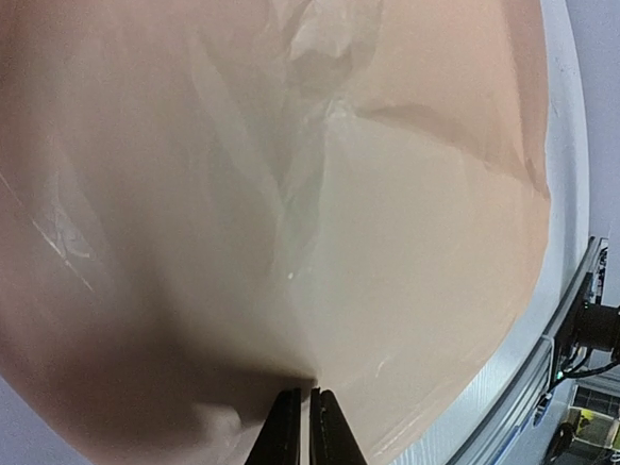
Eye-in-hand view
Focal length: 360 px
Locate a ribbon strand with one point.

no ribbon strand in view

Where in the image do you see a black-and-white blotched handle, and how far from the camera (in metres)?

not found

